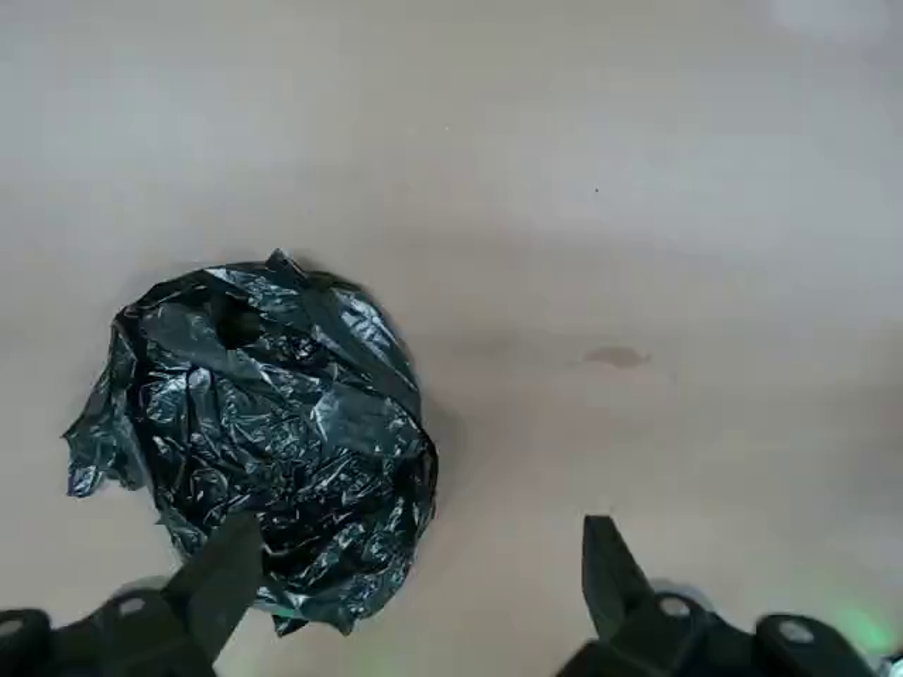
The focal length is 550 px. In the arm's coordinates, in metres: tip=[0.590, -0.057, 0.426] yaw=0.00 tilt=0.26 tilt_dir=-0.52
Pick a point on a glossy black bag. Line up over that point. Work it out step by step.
Glossy black bag: at (312, 409)
Spot straight below the gripper: (358, 296)
Offset right in the image: about -0.047 m
Offset up in the image: about -0.078 m
Image right, in the arm's axes = (cos(yaw), sin(yaw)) = (cos(0.00), sin(0.00)) = (1.000, 0.000)
Image up, in the arm's axes = (-sin(yaw), cos(yaw)) = (0.000, 1.000)
Move = offset right * image right + offset up * image up = -0.047 * (1.000, 0.000) + (-0.078) * (0.000, 1.000) = (-0.047, -0.078) m
Target = tip + move = (0.590, -0.057) + (-0.047, -0.078) = (0.543, -0.135) m
Length of the move = sqrt((-0.047)^2 + (-0.078)^2) = 0.091 m
Already lined up (within 0.02 m)? 0.091 >= 0.02, so no
